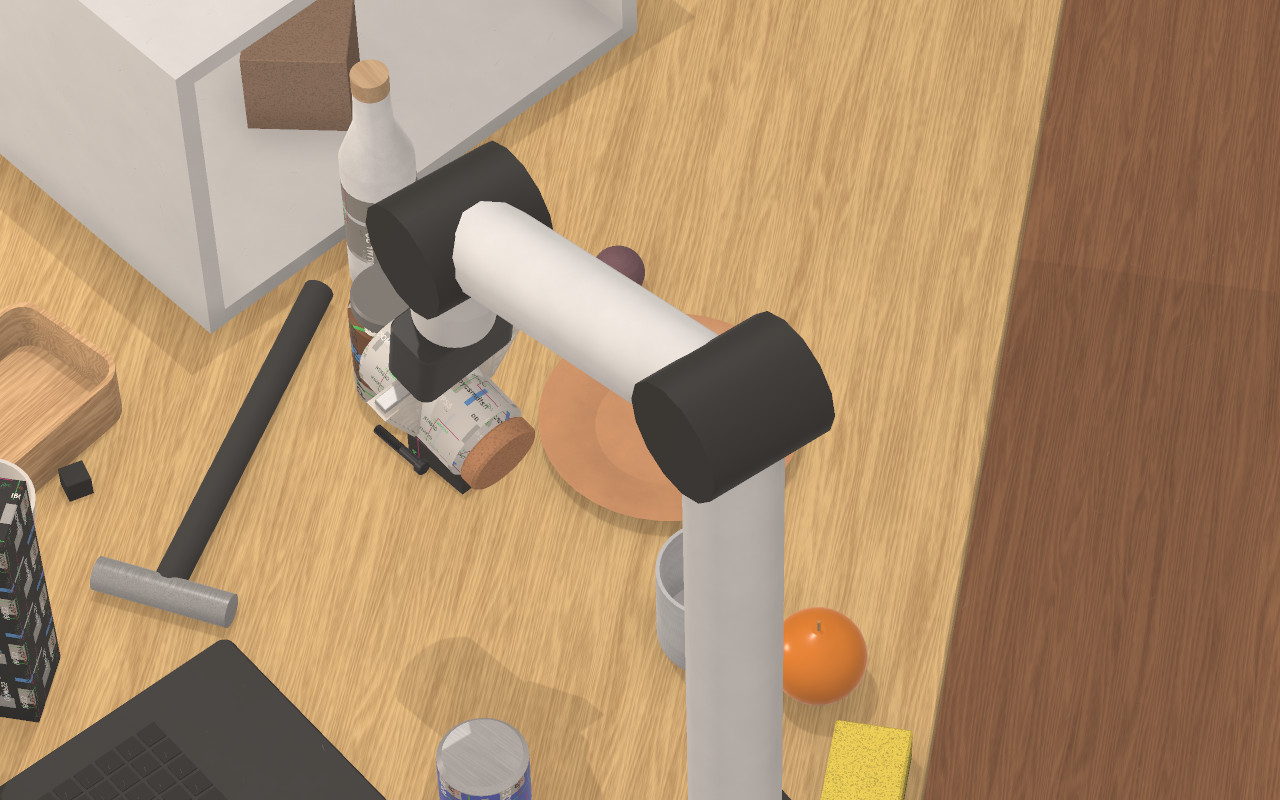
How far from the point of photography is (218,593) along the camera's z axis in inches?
135.45

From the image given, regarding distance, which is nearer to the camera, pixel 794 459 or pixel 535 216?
pixel 535 216

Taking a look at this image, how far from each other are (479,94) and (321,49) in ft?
0.495

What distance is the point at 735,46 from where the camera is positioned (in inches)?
150.22

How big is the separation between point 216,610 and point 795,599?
436mm

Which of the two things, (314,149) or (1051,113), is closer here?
(314,149)

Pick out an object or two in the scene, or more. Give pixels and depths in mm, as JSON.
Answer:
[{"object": "bolt", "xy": [403, 450], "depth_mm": 3543}, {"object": "hammer", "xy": [219, 484], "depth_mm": 3507}]

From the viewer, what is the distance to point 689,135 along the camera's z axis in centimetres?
375.5

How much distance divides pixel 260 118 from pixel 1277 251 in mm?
1327

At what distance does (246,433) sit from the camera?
3.537m

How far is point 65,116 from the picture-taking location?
3.601m

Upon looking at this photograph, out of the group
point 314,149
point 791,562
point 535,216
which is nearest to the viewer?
point 535,216

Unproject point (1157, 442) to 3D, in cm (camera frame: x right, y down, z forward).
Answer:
(50.8, 4.2, 449.9)

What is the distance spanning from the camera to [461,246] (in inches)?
116.43

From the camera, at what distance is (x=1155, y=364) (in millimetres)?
4560

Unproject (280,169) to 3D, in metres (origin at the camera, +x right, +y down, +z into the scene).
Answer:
(-0.292, -0.187, 3.717)

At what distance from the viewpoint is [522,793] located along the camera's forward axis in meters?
3.239

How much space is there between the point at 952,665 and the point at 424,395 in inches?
51.29
